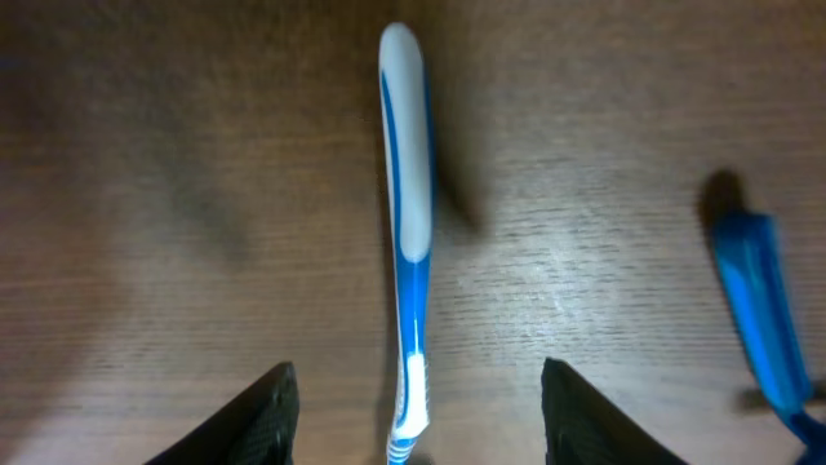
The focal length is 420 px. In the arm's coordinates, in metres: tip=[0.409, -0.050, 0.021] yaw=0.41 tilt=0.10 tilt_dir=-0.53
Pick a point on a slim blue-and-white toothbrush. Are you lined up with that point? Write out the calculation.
Slim blue-and-white toothbrush: at (408, 131)
Going straight down, the gripper lands at: (404, 326)
Error right in the picture: about 0.001 m
Error up in the picture: about 0.053 m
Picture right, in the arm's axes = (cos(yaw), sin(yaw)) = (cos(0.41), sin(0.41)) = (0.917, 0.399)
Picture up, in the arm's axes = (-sin(yaw), cos(yaw)) = (-0.399, 0.917)
Move = error right * picture right + error up * picture up = 0.001 * (0.917, 0.399) + 0.053 * (-0.399, 0.917) = (-0.020, 0.049) m
Target = tip + move = (0.409, -0.050) + (-0.020, 0.049) = (0.389, -0.001) m
Length of the move = sqrt((-0.020)^2 + 0.049^2) = 0.053 m
Lined up (within 0.02 m)? 0.053 >= 0.02, so no
